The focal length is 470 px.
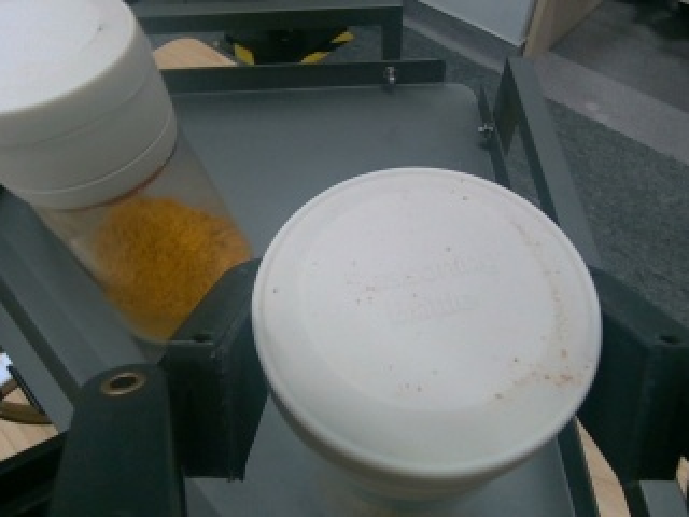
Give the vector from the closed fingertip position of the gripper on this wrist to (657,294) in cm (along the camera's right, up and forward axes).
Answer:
(76.4, -8.2, 100.6)

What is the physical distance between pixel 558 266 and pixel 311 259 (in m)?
0.04

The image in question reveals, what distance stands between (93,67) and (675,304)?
1.33 meters

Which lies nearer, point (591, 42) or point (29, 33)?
point (29, 33)

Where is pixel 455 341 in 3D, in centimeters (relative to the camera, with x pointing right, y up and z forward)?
(1.8, -1.3, 7.4)

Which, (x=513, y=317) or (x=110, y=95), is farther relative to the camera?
(x=110, y=95)

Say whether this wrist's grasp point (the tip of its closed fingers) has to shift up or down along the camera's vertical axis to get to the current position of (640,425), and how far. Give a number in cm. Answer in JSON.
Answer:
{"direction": "down", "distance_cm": 2.0}

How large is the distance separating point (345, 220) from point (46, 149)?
2.74 inches

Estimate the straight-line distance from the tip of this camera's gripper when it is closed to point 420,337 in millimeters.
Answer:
38

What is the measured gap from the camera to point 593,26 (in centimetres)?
175.0

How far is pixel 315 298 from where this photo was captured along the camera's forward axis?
0.08 meters

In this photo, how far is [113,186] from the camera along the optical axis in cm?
12.3

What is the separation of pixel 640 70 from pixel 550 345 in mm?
1954

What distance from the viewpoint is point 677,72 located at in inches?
62.06

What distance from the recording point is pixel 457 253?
0.276ft

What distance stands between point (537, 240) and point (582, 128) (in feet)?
5.25

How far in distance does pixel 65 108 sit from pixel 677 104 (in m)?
1.88

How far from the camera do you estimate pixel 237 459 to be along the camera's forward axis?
0.08 meters

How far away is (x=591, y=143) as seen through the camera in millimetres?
1411

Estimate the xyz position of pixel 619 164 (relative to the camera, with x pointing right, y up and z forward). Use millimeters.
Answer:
(823, 281, 1357)

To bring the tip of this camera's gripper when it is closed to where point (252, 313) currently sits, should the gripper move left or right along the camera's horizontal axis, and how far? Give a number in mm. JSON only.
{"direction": "left", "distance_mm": 30}

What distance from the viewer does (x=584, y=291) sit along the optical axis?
7.9cm

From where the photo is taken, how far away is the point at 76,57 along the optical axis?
0.343ft

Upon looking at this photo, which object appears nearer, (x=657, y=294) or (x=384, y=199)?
(x=384, y=199)

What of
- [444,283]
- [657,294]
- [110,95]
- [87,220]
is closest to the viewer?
[444,283]

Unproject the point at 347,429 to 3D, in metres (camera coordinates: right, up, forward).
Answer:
(0.001, -0.025, 0.067)

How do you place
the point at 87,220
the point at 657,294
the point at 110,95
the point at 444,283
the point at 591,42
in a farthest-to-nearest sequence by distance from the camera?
the point at 591,42 > the point at 657,294 > the point at 87,220 > the point at 110,95 > the point at 444,283
